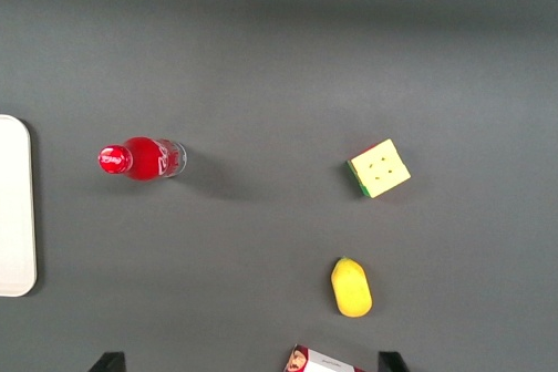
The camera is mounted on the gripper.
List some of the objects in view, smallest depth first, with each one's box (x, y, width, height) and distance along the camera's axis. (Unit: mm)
1. red soda bottle: [99, 137, 88, 43], 440 mm
2. yellow puzzle cube: [348, 140, 63, 58], 530 mm

